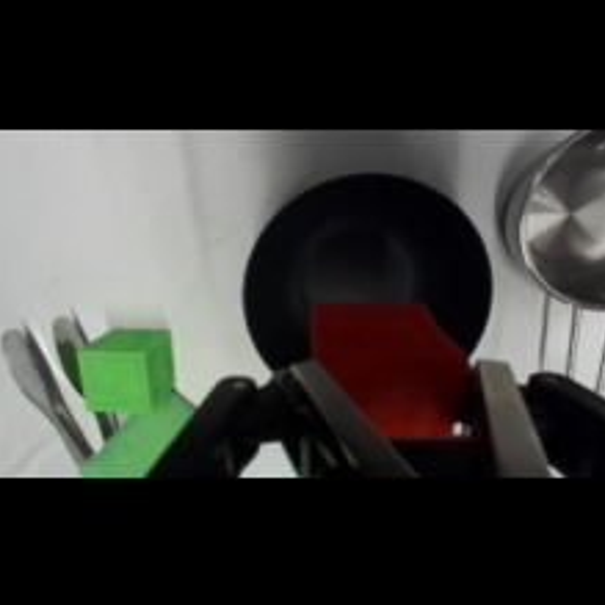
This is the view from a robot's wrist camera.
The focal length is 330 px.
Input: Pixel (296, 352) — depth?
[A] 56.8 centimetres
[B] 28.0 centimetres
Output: [B] 28.0 centimetres
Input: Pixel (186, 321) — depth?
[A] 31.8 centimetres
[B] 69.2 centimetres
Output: [A] 31.8 centimetres
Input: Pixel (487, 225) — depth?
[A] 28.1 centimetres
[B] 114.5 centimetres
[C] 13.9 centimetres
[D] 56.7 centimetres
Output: [A] 28.1 centimetres
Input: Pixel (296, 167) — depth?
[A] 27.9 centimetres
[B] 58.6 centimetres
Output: [A] 27.9 centimetres
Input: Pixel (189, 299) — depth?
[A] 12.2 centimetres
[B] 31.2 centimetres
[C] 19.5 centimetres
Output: [B] 31.2 centimetres
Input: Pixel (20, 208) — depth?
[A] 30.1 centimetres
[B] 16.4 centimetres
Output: [A] 30.1 centimetres
